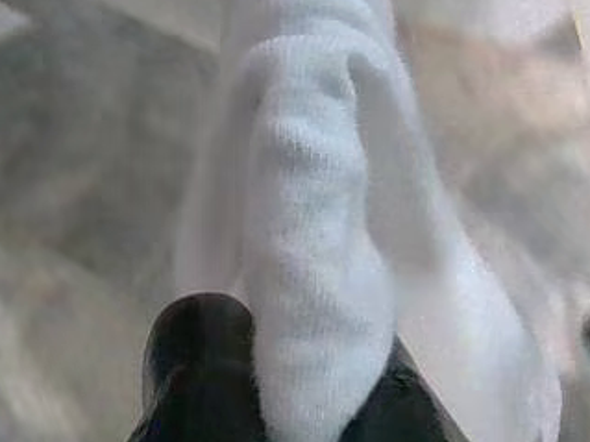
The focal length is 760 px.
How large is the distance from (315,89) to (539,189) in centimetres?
74.6

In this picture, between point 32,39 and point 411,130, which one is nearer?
point 411,130

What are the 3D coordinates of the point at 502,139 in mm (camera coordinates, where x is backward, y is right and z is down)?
(-818, 214, -83)

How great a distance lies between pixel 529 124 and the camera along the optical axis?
0.822m

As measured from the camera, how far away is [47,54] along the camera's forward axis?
0.912 metres

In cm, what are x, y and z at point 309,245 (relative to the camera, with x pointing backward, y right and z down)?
(-7.0, 0.1, 0.2)

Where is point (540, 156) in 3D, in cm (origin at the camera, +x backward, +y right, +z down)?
(-80.4, 25.0, -6.4)

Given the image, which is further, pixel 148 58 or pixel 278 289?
pixel 148 58

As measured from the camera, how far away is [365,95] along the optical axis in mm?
100

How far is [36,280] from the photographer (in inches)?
32.01

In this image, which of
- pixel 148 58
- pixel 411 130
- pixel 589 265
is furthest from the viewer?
pixel 148 58

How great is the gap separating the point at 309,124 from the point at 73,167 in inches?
32.49

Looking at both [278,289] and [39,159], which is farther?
[39,159]

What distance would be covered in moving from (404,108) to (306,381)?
2.29 inches

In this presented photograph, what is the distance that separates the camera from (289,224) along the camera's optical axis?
0.233ft

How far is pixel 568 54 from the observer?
0.859 meters

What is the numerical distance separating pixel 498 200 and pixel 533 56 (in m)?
0.184

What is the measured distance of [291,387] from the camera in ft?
0.209

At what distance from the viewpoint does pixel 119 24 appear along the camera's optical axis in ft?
3.000

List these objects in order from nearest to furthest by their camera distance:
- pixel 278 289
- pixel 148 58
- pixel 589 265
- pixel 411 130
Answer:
pixel 278 289, pixel 411 130, pixel 589 265, pixel 148 58

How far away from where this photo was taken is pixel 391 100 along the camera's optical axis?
10.6cm

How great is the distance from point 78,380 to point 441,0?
0.593 meters
